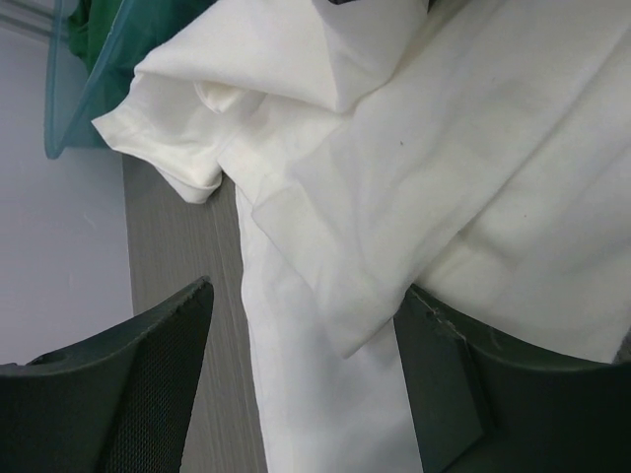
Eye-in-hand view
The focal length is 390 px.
[request] Measured only along the gripper's pointing direction, how far away from the fingertips is the teal basket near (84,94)?
[reply] about 183 millimetres
[request] Test item: indicate whether the teal basket is located left or right of the gripper.
[reply] left
